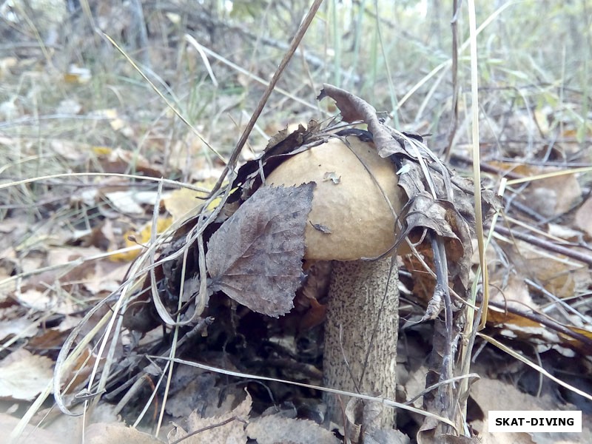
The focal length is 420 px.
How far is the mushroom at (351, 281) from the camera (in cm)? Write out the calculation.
Endpoints: (322, 144), (394, 399)
Real span ≈ 10.7 cm
Span in pixels = √((394 - 322)² + (399 - 144)²) = 265 px
Distance from the camera = focal length × real span / span in pixels = 420 × 10.7 / 265 = 17.0 cm
